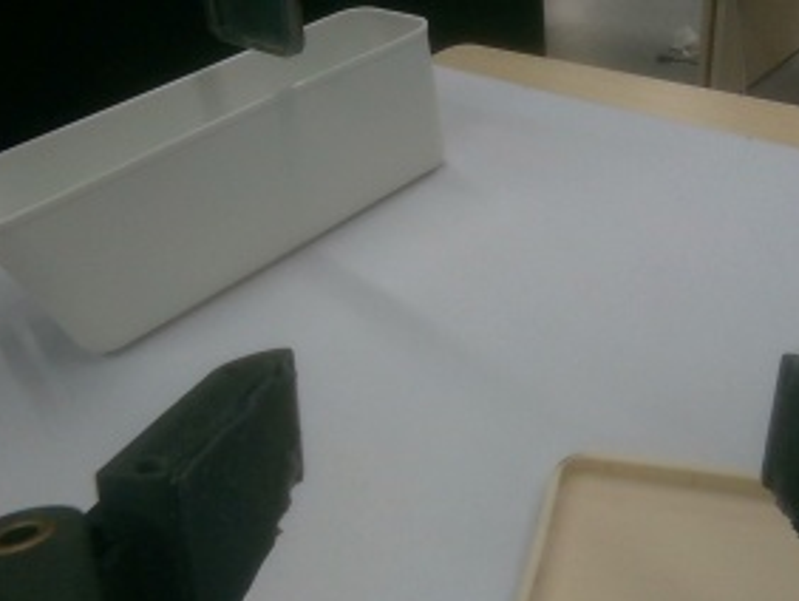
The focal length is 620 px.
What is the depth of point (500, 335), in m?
0.307
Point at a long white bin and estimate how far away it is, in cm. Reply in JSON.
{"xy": [140, 205], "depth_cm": 31.8}
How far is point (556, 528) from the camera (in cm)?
22.9
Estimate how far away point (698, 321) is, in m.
0.291
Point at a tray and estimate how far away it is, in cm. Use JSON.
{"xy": [678, 588], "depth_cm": 20.6}
